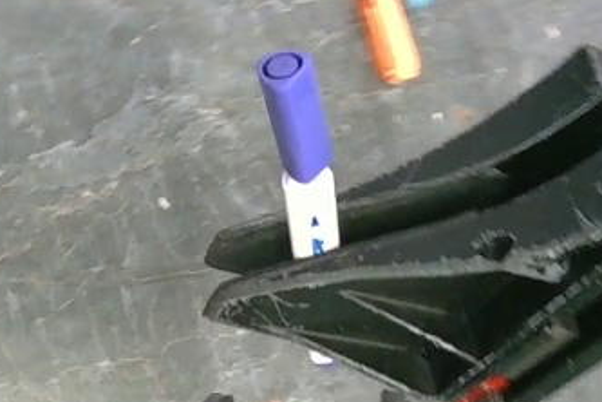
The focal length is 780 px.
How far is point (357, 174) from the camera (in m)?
0.42
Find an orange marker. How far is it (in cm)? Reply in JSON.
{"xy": [387, 28], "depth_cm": 42.9}
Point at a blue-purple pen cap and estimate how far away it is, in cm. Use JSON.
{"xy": [286, 69], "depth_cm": 17.0}
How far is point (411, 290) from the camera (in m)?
0.22
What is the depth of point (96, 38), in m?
0.34
